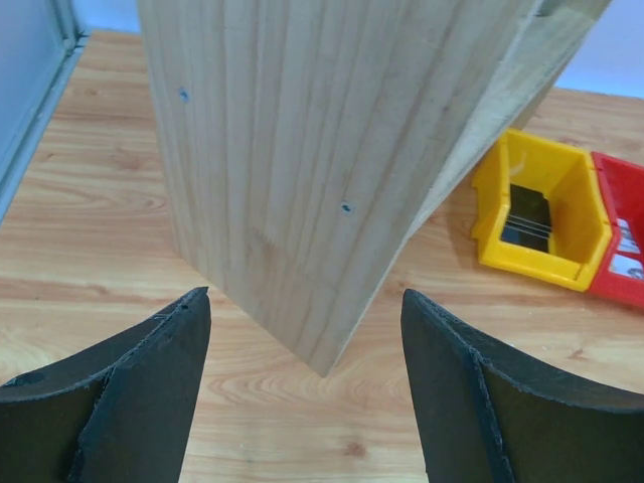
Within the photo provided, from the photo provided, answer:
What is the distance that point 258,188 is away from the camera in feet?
0.961

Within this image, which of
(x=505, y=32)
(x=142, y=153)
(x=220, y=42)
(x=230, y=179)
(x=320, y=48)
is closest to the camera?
(x=505, y=32)

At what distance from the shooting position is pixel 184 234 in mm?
408

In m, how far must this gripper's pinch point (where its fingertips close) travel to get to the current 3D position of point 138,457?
0.075

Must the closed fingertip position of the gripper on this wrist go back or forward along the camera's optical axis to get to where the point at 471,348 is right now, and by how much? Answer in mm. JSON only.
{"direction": "back", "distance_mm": 54}

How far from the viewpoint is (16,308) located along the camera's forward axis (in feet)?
1.233

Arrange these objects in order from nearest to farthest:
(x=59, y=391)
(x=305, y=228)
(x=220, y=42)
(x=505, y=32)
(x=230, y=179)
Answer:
1. (x=59, y=391)
2. (x=505, y=32)
3. (x=220, y=42)
4. (x=305, y=228)
5. (x=230, y=179)

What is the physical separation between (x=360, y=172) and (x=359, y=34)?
0.068 metres

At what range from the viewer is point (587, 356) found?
0.457 meters

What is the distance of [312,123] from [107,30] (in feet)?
1.929

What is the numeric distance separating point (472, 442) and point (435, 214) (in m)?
0.472

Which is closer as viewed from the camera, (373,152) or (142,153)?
(373,152)

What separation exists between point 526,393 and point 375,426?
13.23 inches

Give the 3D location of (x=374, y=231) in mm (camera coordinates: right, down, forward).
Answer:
(29, -5, 245)

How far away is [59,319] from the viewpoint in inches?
14.87

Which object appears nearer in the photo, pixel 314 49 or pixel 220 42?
pixel 314 49

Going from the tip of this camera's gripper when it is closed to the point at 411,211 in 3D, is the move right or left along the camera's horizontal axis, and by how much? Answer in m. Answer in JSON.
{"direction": "right", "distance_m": 0.051}

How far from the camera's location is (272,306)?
0.373m

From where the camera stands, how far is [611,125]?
29.26 inches

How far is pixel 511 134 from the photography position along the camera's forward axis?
0.536m

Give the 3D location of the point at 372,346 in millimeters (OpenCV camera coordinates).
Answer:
(49, 101, 419)

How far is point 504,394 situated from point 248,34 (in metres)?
0.207

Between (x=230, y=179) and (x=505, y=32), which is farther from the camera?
(x=230, y=179)

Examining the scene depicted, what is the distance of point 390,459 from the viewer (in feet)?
1.187

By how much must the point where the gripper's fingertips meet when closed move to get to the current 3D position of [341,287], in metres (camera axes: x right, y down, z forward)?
(0.019, 0.012, 0.147)

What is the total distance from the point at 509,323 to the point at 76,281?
0.438m

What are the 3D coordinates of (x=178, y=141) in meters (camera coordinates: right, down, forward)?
(-0.107, -0.075, 0.322)
